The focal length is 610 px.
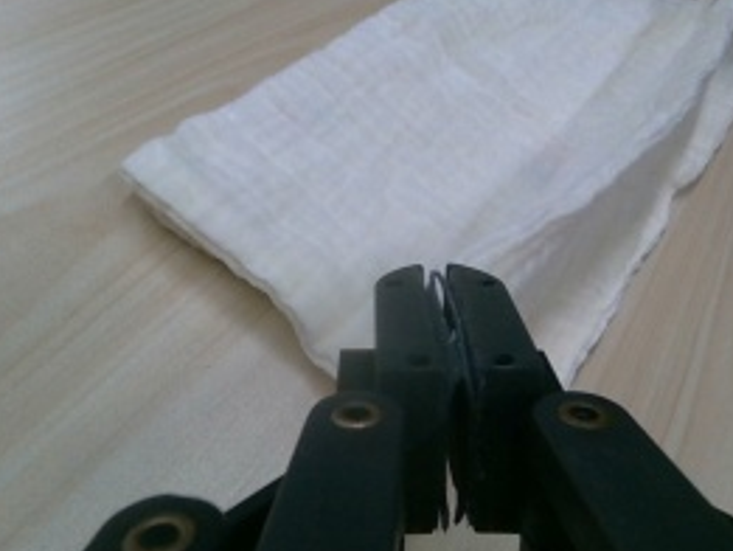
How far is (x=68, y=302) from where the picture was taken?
0.499ft

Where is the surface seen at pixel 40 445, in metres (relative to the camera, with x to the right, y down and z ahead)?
(-0.070, 0.036, 0.131)

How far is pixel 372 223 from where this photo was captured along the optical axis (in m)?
0.18

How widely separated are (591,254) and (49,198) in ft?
0.53

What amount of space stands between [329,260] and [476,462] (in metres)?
0.10

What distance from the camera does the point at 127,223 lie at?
0.17 m

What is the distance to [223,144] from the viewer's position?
18.1 cm

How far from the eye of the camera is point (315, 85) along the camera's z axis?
7.94 inches

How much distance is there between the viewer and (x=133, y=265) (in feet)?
0.53

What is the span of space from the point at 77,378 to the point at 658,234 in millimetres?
186

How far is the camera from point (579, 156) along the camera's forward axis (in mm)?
214

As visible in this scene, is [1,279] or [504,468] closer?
[504,468]

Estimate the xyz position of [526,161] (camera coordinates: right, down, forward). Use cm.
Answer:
(5.5, -3.9, 20.8)

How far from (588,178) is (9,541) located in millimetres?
189

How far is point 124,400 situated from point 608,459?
11.2cm

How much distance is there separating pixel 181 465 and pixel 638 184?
6.95 inches

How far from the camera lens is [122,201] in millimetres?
174

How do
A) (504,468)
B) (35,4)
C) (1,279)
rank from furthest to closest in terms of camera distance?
1. (35,4)
2. (1,279)
3. (504,468)

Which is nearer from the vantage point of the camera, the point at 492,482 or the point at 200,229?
the point at 492,482

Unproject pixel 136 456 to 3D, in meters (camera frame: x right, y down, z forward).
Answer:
(-0.050, 0.040, 0.133)

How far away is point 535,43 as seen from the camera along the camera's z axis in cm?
24.7

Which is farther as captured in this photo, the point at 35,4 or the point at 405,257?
the point at 35,4

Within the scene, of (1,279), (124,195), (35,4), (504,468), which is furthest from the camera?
(35,4)
